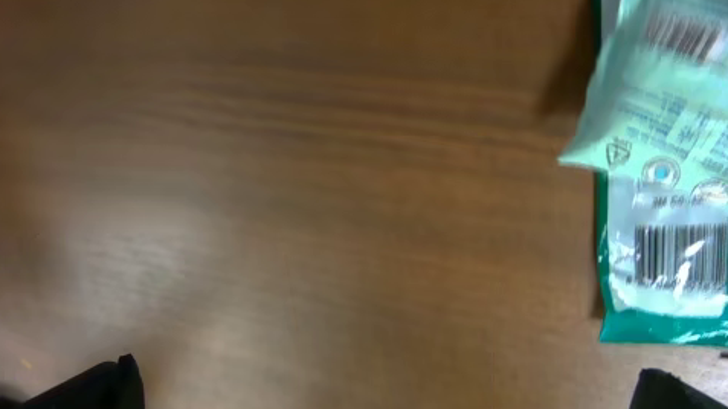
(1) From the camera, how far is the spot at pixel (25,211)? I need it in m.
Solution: About 0.42 m
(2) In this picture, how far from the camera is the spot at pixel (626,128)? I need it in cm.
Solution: About 19 cm
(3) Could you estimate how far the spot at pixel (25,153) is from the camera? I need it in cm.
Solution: About 39 cm
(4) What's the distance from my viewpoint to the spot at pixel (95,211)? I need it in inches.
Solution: About 15 in
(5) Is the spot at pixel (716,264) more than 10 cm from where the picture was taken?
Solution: Yes
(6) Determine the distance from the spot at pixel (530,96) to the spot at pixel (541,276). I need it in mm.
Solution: About 95 mm
